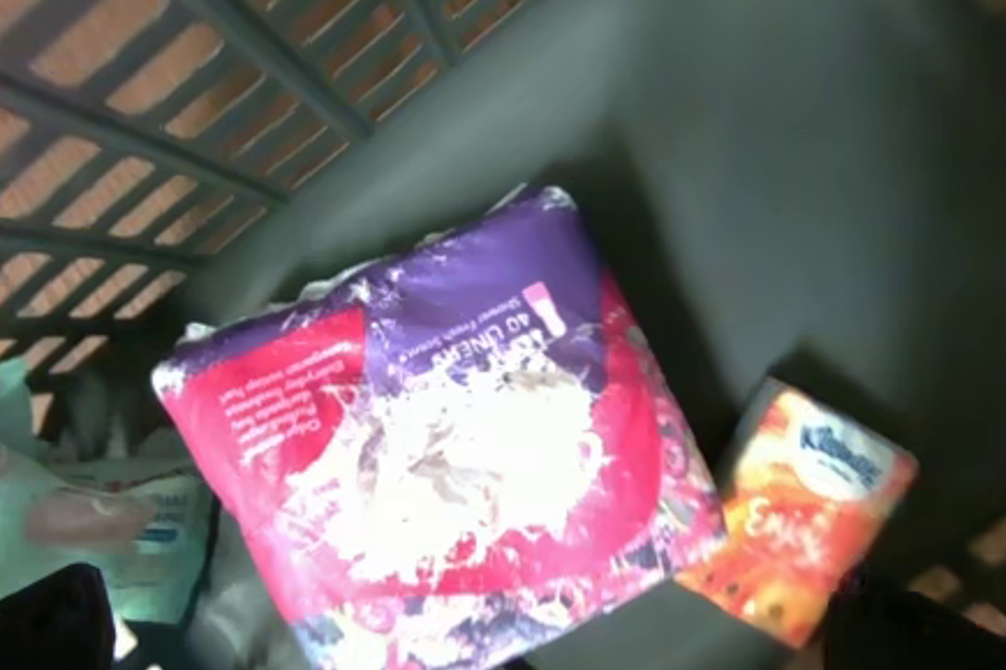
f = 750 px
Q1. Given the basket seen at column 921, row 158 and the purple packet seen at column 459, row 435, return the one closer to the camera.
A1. the purple packet

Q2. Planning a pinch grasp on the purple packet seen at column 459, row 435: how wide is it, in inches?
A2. 5.0 inches

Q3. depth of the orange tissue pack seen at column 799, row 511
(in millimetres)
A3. 237 millimetres

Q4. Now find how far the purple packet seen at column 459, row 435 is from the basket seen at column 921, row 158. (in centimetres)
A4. 17.8 centimetres

